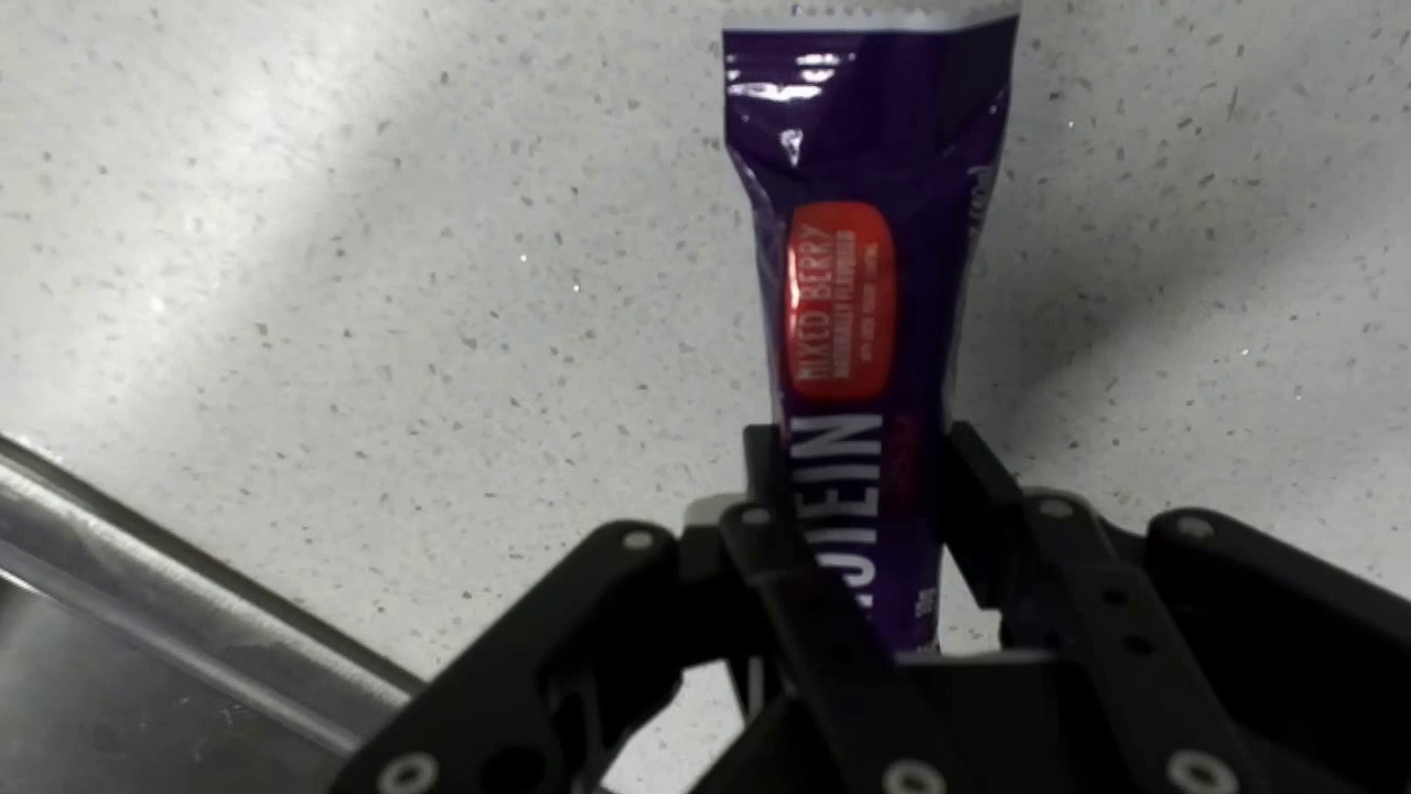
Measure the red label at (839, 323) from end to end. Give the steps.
Actual span ≈ 3.5 cm
Edge pixels: (839, 202), (839, 400)
Span in pixels = 400 - 202 = 198 px
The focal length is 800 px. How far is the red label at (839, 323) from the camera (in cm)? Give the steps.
Distance = focal length * actual span / span in pixels = 800 * 3.5 / 198 = 14.1 cm
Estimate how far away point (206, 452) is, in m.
0.22
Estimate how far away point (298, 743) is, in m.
0.28
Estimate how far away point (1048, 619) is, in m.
0.10
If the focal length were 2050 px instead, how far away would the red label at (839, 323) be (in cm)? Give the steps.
Distance = focal length * actual span / span in pixels = 2050 * 3.5 / 198 = 36.2 cm
